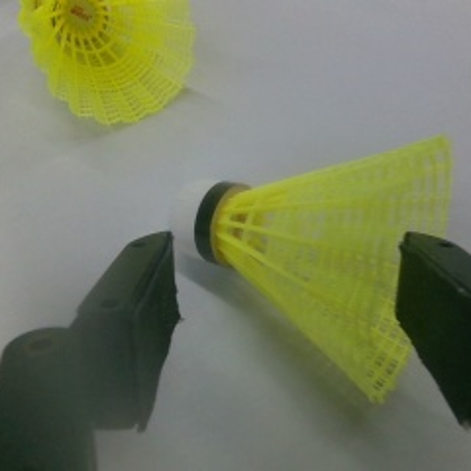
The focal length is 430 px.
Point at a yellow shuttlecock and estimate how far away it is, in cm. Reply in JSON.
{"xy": [112, 44], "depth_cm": 20.4}
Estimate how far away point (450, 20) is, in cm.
22.5
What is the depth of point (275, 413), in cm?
11.6
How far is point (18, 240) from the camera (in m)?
0.153
